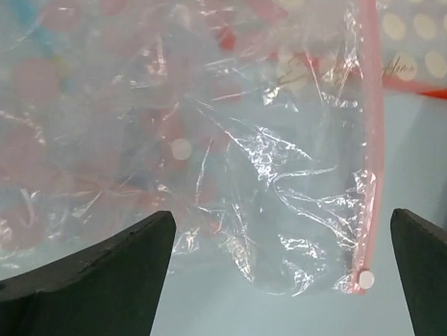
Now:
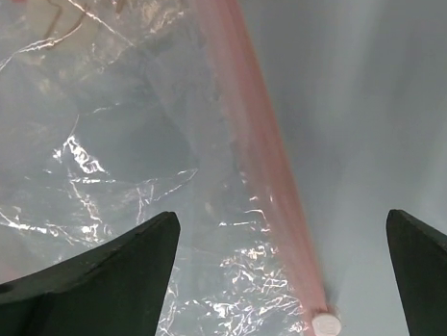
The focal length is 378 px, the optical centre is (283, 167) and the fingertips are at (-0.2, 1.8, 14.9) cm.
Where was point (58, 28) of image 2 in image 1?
[287, 77]
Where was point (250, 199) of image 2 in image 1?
[363, 185]
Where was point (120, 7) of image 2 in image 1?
[318, 82]
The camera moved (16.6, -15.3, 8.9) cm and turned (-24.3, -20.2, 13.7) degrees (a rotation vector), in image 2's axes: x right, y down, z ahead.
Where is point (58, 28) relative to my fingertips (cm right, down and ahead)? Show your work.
Match in image 1: (287, 77)
Lens distortion: small
Without the rotation = (287, 77) rotated by (24.3, 20.2, -13.7) degrees = (393, -156)
Parallax in x = 393 - 58 = 335 px
Pixels from centre = 393 - 283 = 110 px
Depth = (focal length × move right - pixels from centre × move ahead) / parallax = (378 × 16.6 - 110 × 8.9) / 335 = (6274.8 - 979) / 335 = 5295.8 / 335 = 15.8 cm
Right of the camera = (x - centre x) × depth / focal length = (58 - 283) × 15.8 / 378 = -9.4 cm
Down from the camera = (y - centre y) × depth / focal length = (28 - 167) × 15.8 / 378 = -5.8 cm
Offset = (right, down, depth) - fingertips = (-9.4, -5.8, 15.8) - (-0.2, 1.8, 14.9) = (-9.2, -7.6, 0.9) cm
Is that point where the fingertips would close? no
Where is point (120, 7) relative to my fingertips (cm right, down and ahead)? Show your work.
Match in image 1: (318, 82)
Lens distortion: small
Without the rotation = (318, 82) rotated by (24.3, 20.2, -13.7) degrees = (437, -168)
Parallax in x = 437 - 120 = 317 px
Pixels from centre = 437 - 283 = 154 px
Depth = (focal length × move right - pixels from centre × move ahead) / parallax = (378 × 16.6 - 154 × 8.9) / 317 = (6274.8 - 1370.6) / 317 = 4904.2 / 317 = 15.5 cm
Right of the camera = (x - centre x) × depth / focal length = (120 - 283) × 15.5 / 378 = -6.7 cm
Down from the camera = (y - centre y) × depth / focal length = (7 - 167) × 15.5 / 378 = -6.6 cm
Offset = (right, down, depth) - fingertips = (-6.7, -6.6, 15.5) - (-0.2, 1.8, 14.9) = (-6.5, -8.4, 0.6) cm
Is that point where the fingertips would close? no
